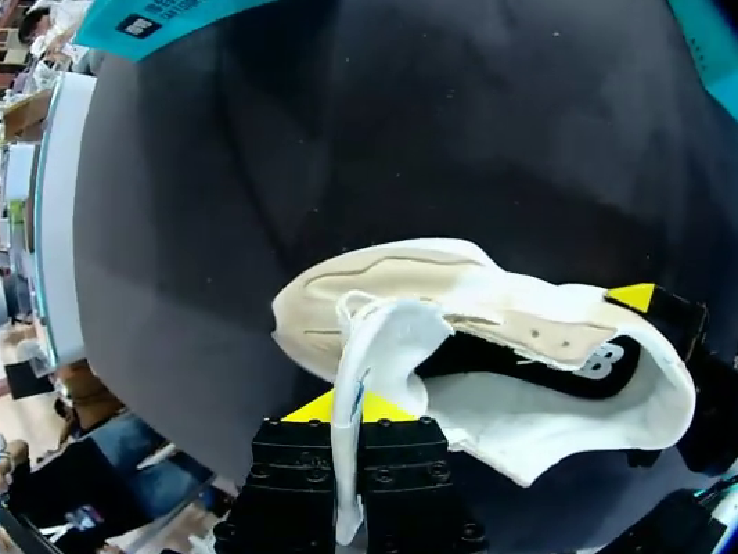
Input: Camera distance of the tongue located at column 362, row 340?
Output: 4.3 inches
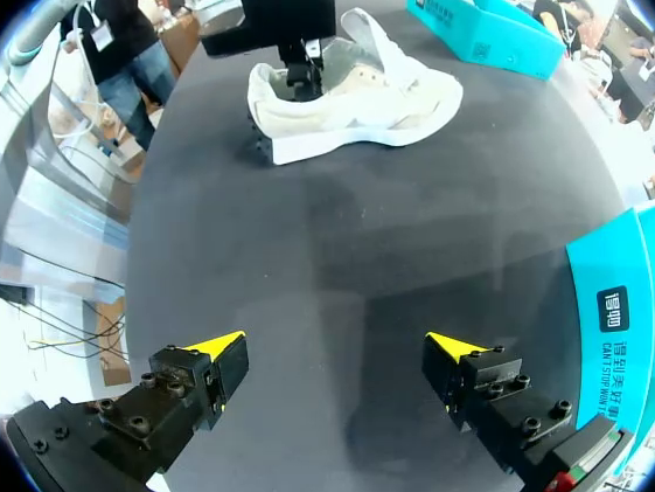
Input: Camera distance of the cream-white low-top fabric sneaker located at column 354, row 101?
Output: 8.8 inches
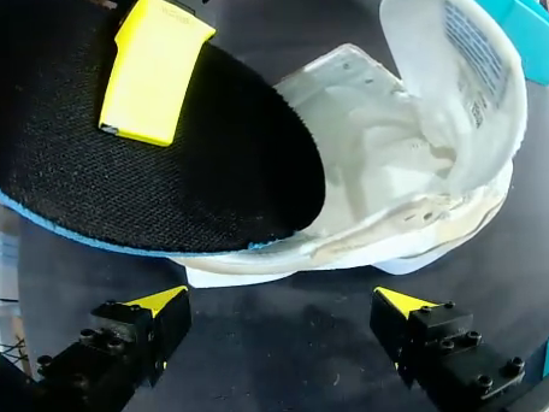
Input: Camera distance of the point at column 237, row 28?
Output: 10.3 inches
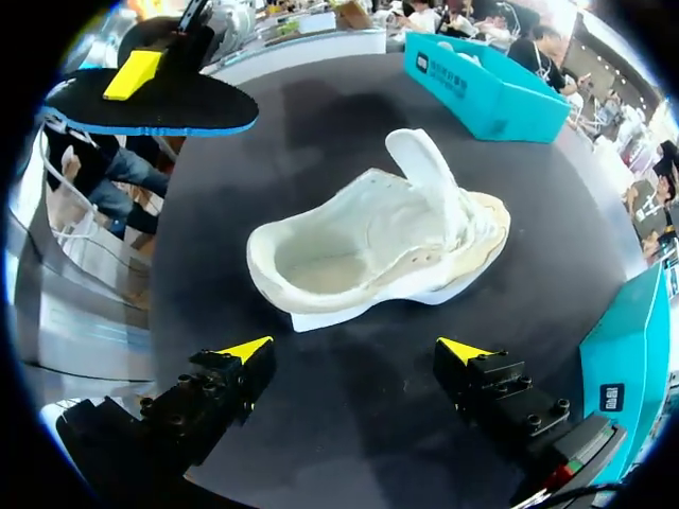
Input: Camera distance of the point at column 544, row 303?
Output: 9.0 inches
